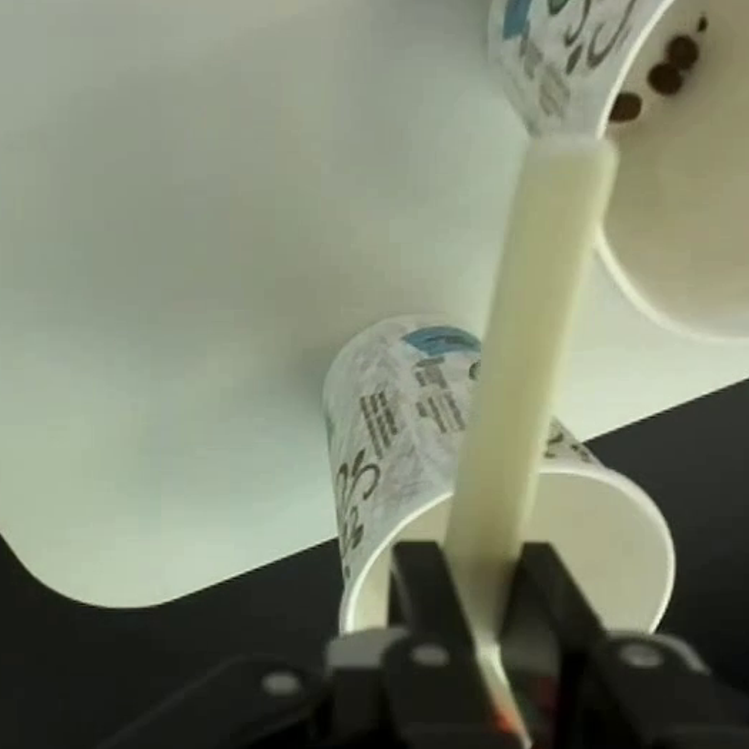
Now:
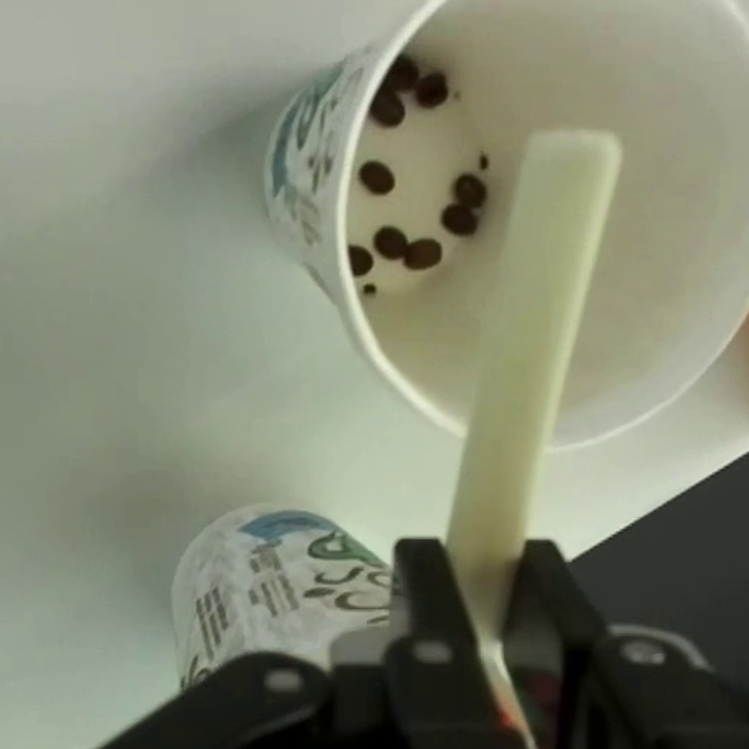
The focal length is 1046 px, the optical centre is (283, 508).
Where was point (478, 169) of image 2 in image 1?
[695, 31]
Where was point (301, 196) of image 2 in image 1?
[548, 63]
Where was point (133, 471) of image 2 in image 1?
[314, 269]
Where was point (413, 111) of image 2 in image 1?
out of view
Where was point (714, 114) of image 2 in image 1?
out of view
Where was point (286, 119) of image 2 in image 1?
out of view
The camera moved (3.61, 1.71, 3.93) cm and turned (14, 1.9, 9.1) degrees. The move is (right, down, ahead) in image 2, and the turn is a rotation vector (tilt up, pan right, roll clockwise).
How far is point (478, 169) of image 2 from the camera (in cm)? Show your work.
Match in image 1: (695, 31)
Lens distortion: small
With the camera's turn undone = (695, 31) rotated by (-14, -1.9, -9.1) degrees = (571, 267)
Shift in y = 267 − 169 = 98 px
Pixels from centre = 267 − 508 = -241 px
Depth = (focal length × move down − pixels from centre × move ahead) ÷ shift = (1046 × 1.71 − (-241) × 3.93) ÷ 98 = (1788.66 − (-947.13)) ÷ 98 = 2735.79 ÷ 98 = 27.9 cm
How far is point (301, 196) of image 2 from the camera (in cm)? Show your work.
Match in image 1: (548, 63)
Lens distortion: small
With the camera's turn undone = (548, 63) rotated by (-14, -1.9, -9.1) degrees = (445, 312)
Shift in x = 445 − 301 = 144 px
Pixels from centre = 445 − 283 = 162 px
Depth = (focal length × move right − pixels from centre × move ahead) ÷ shift = (1046 × 3.61 − 162 × 3.93) ÷ 144 = (3776.06 − 636.66) ÷ 144 = 3139.4 ÷ 144 = 21.8 cm
